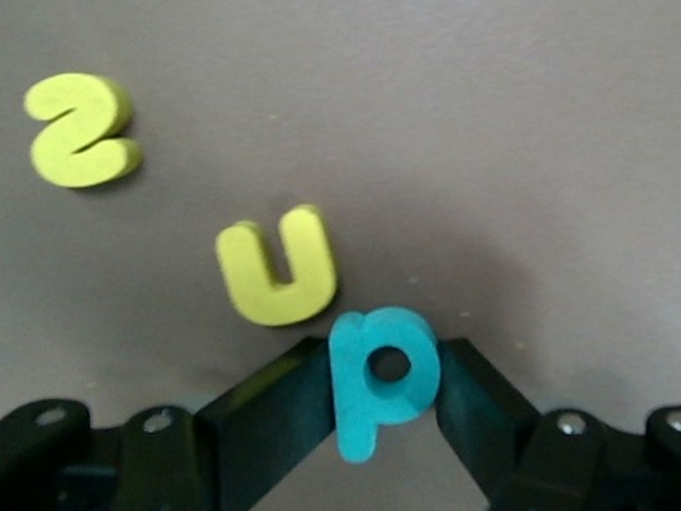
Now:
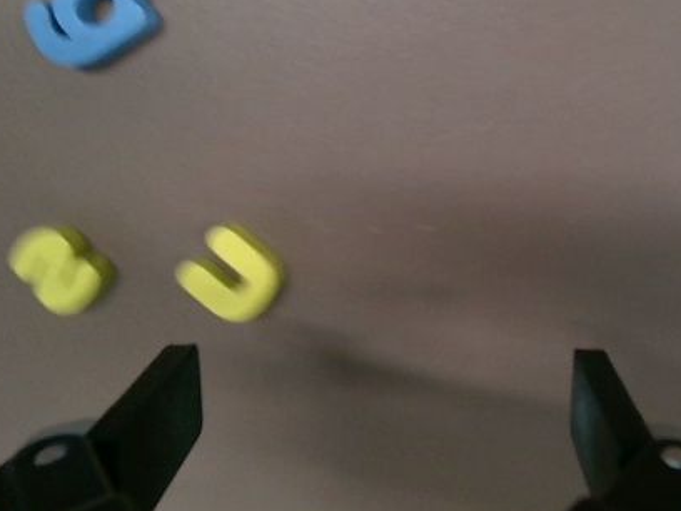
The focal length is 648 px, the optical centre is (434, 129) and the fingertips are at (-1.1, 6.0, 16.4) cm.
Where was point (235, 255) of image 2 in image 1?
[301, 251]
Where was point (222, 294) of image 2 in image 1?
[256, 285]
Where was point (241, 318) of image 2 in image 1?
[260, 321]
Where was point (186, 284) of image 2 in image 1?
[222, 252]
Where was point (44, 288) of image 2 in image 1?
[46, 136]
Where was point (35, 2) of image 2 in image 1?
out of view
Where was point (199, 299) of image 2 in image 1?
[226, 277]
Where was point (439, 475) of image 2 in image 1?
out of view
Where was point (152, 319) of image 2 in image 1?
[147, 252]
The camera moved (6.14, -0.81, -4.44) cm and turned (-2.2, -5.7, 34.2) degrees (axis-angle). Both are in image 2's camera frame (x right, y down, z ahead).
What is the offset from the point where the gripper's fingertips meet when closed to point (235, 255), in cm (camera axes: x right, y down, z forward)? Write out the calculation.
Same point in image 1: (301, 251)
Lens distortion: small
Without the rotation = (301, 251) rotated by (2.2, 5.7, -34.2) degrees = (446, 260)
Disparity in x = 446 - 235 = 211 px
Pixels from centre = 446 - 434 = 12 px
Depth = (focal length × move right - pixels from centre × move ahead) / disparity = (648 × 6.14 - 12 × (-4.44)) / 211 = (3978.72 - (-53.28)) / 211 = 4032 / 211 = 19.1 cm
Right of the camera = (x - centre x) × depth / focal length = (235 - 434) × 19.1 / 648 = -5.9 cm
Down from the camera = (y - centre y) × depth / focal length = (255 - 129) × 19.1 / 648 = 3.7 cm
From the fingertips = (right, down, depth) - fingertips = (-5.9, 3.7, 19.1) - (-1.1, 6.0, 16.4) = (-4.8, -2.3, 2.7) cm
Would the fingertips close on that exact spot? no
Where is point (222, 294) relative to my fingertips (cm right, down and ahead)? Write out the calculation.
Same point in image 1: (256, 285)
Lens distortion: small
Without the rotation = (256, 285) rotated by (2.2, 5.7, -34.2) degrees = (429, 311)
Disparity in x = 429 - 222 = 207 px
Pixels from centre = 429 - 434 = -5 px
Depth = (focal length × move right - pixels from centre × move ahead) / disparity = (648 × 6.14 - (-5) × (-4.44)) / 207 = (3978.72 - 22.2) / 207 = 3956.52 / 207 = 19.1 cm
Right of the camera = (x - centre x) × depth / focal length = (222 - 434) × 19.1 / 648 = -6.2 cm
Down from the camera = (y - centre y) × depth / focal length = (294 - 129) × 19.1 / 648 = 4.9 cm
From the fingertips = (right, down, depth) - fingertips = (-6.2, 4.9, 19.1) - (-1.1, 6.0, 16.4) = (-5.1, -1.1, 2.7) cm
Would the fingertips close on that exact spot? no
